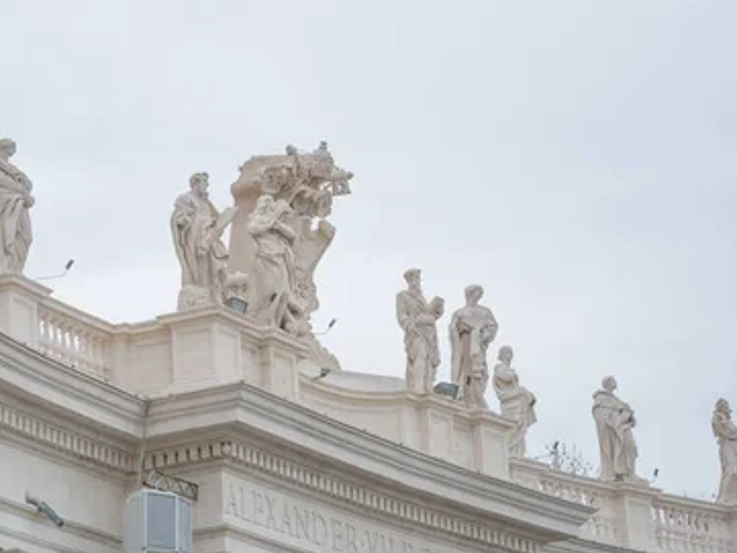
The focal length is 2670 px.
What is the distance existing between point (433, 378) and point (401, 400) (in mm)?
1406

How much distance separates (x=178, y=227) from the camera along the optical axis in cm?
4550

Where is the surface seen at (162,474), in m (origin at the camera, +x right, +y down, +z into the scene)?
(-3.32, 3.19, 43.01)

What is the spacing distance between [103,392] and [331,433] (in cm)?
453

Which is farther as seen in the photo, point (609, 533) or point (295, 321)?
point (609, 533)

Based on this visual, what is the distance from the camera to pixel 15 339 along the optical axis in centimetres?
4051

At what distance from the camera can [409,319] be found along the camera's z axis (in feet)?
166

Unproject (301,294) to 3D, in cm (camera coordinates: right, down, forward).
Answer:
(-125, 34, 4974)

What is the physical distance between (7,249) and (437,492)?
31.9 feet

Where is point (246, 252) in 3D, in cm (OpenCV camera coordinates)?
(-230, -46, 5005)

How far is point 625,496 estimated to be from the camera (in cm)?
5735

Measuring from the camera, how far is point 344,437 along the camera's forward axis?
44982 millimetres

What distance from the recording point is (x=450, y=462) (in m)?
48.5

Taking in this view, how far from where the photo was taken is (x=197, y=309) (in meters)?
44.4

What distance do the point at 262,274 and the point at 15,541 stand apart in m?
9.01

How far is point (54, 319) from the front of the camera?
4318cm

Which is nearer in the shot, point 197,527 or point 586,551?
point 197,527

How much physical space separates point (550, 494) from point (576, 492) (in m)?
4.99

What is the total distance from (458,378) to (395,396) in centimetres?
303

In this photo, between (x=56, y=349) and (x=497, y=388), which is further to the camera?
(x=497, y=388)

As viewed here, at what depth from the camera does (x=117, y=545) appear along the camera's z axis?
42872 mm
